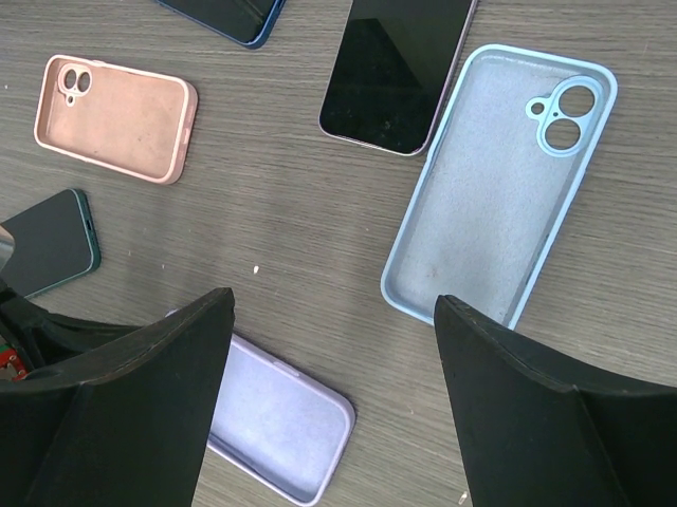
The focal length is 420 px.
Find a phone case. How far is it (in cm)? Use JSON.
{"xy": [119, 118], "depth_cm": 31.9}
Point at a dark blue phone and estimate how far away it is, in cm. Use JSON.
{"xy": [245, 21], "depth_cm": 27.2}
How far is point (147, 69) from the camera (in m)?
0.311
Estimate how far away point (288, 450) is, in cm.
27.0
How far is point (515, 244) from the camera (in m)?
0.217
